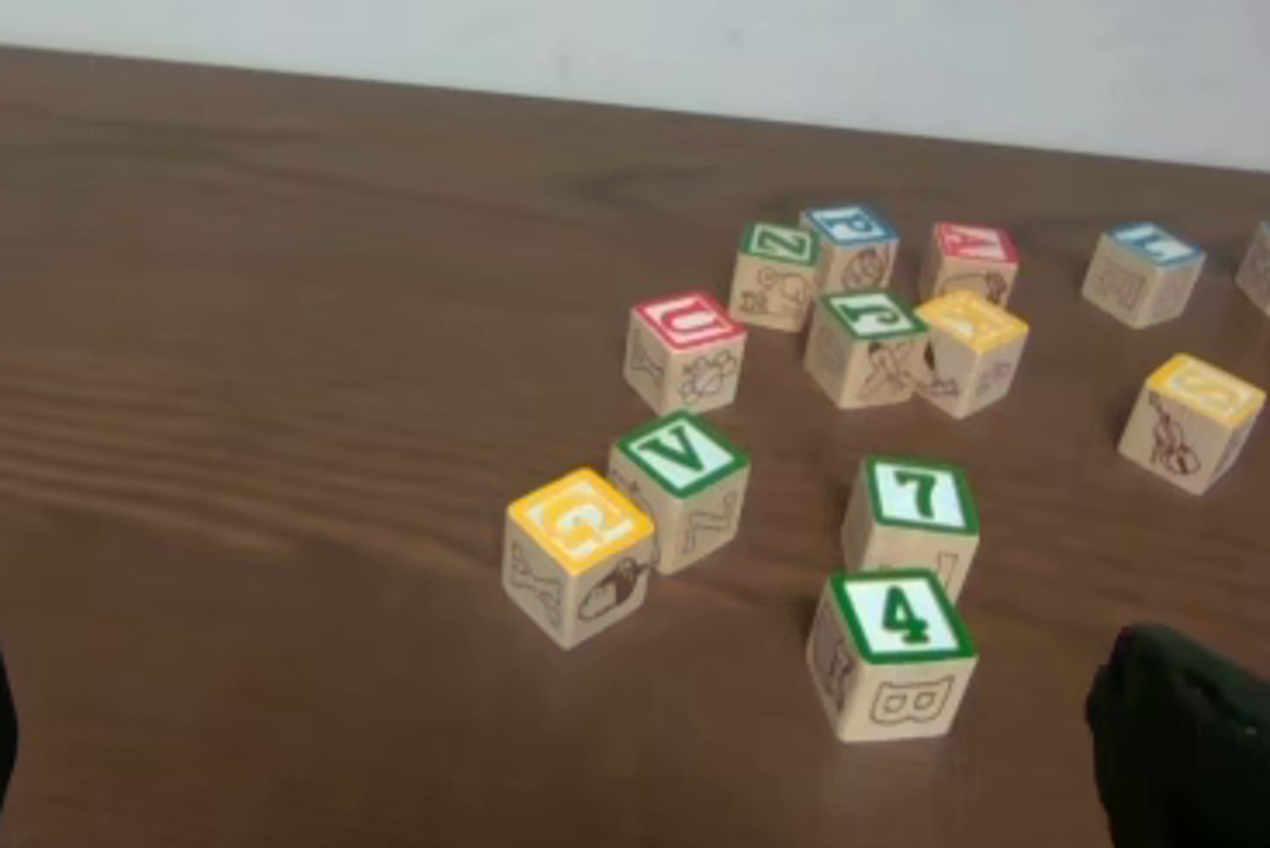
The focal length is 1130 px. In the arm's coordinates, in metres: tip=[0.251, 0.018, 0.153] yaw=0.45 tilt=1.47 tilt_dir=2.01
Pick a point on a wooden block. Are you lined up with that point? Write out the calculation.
Wooden block: pixel (887, 648)
Where the gripper would land if it went straight down: below the picture
Offset right in the picture: about 0.094 m
Offset up in the picture: about 0.122 m
Picture right, in the arm's axes = (cos(yaw), sin(yaw)) = (cos(0.45), sin(0.45)) = (0.900, 0.435)
Picture up, in the arm's axes = (-sin(yaw), cos(yaw)) = (-0.435, 0.900)
Move = offset right * picture right + offset up * picture up = 0.094 * (0.900, 0.435) + 0.122 * (-0.435, 0.900) = (0.032, 0.151) m
Goal = tip + move = (0.251, 0.018) + (0.032, 0.151) = (0.283, 0.169) m
Distance to move = sqrt(0.032^2 + 0.151^2) = 0.154 m
Lined up (within 0.02 m)? 0.154 >= 0.02, so no
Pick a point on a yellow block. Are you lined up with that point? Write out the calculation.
Yellow block: pixel (1195, 382)
Where the gripper would land if it went straight down: below the picture
Offset right in the picture: about 0.229 m
Offset up in the picture: about 0.242 m
Picture right, in the arm's axes = (cos(yaw), sin(yaw)) = (cos(0.45), sin(0.45)) = (0.900, 0.435)
Picture up, in the arm's axes = (-sin(yaw), cos(yaw)) = (-0.435, 0.900)
Move = offset right * picture right + offset up * picture up = 0.229 * (0.900, 0.435) + 0.242 * (-0.435, 0.900) = (0.101, 0.317) m
Goal = tip + move = (0.251, 0.018) + (0.101, 0.317) = (0.352, 0.335) m
Distance to move = sqrt(0.101^2 + 0.317^2) = 0.333 m
Lined up (within 0.02 m)? 0.333 >= 0.02, so no
